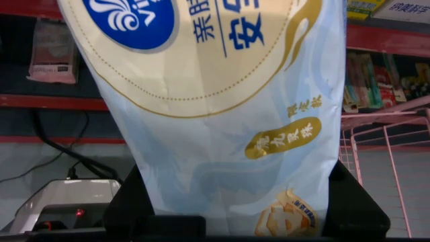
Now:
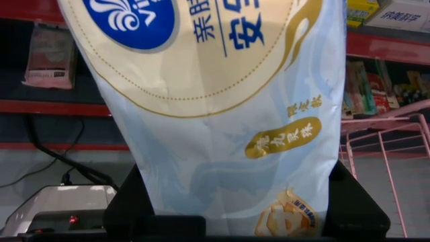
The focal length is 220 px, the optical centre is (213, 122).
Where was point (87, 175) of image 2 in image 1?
[93, 169]
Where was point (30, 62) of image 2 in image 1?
[34, 57]
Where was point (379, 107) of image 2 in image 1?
[386, 100]
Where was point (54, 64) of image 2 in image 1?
[57, 59]
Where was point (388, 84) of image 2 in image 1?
[395, 77]
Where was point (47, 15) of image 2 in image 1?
[50, 10]
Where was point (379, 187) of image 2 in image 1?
[384, 181]
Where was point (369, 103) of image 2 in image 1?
[375, 97]
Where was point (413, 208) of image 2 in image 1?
[418, 202]
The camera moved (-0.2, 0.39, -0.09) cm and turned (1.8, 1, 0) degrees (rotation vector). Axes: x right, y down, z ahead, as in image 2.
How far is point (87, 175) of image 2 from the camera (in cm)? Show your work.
Match in image 1: (93, 169)
Lens distortion: small
Without the rotation = (93, 169) rotated by (-1.8, -1, 0) degrees = (87, 177)
Shift in y = 177 - 175 = 2 px, too small to triangulate
Depth by eye: about 104.3 cm
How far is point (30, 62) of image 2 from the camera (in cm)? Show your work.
Match in image 1: (34, 57)
Lens distortion: small
Without the rotation = (34, 57) rotated by (-1.8, -1, 0) degrees = (29, 64)
Shift in y = 64 - 62 = 2 px, too small to triangulate
Depth by eye: about 63.8 cm
